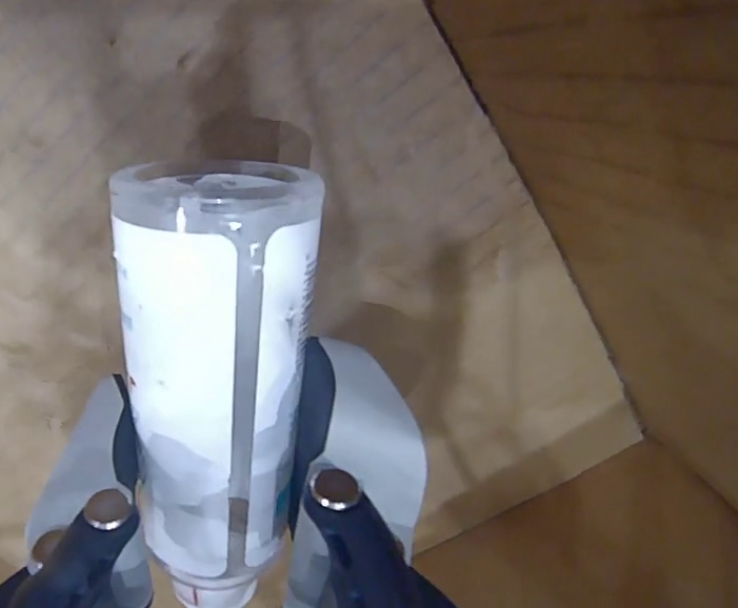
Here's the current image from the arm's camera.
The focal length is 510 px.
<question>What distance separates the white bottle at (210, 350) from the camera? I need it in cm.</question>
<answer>Estimated at 8.6 centimetres.</answer>
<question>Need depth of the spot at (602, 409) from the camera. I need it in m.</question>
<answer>0.168 metres from the camera.</answer>
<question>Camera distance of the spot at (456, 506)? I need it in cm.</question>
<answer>17.3 centimetres, roughly.</answer>
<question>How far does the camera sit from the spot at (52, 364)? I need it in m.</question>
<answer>0.128 metres or so.</answer>
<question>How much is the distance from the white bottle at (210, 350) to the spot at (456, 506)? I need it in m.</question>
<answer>Roughly 0.119 metres.</answer>
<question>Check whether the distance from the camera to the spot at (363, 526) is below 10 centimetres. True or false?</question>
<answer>True.</answer>
